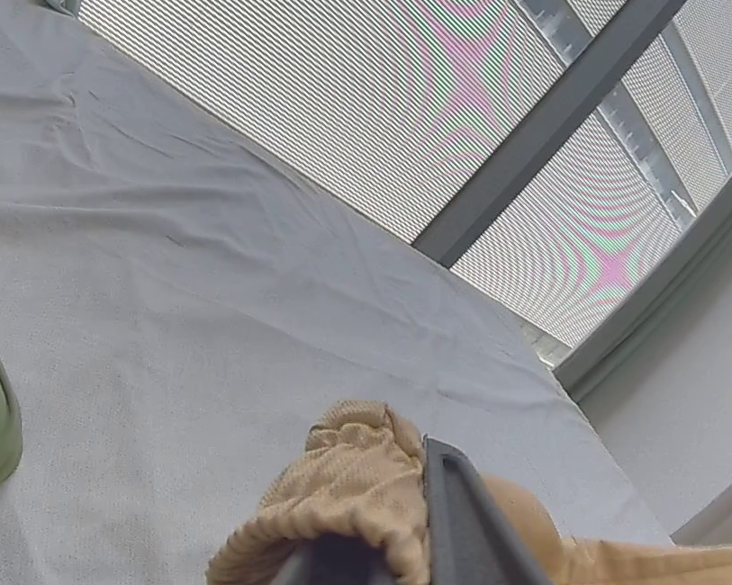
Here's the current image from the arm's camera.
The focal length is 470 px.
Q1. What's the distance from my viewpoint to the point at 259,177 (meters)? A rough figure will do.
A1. 1.0 metres

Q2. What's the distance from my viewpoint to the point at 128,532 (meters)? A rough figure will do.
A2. 0.3 metres

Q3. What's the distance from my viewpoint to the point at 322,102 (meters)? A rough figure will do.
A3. 1.2 metres

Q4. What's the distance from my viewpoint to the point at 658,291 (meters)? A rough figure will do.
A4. 1.8 metres

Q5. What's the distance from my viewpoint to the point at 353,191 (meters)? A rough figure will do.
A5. 1.4 metres

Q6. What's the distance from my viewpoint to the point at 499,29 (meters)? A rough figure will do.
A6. 1.2 metres

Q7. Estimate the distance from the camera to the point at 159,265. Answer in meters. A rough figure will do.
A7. 0.5 metres

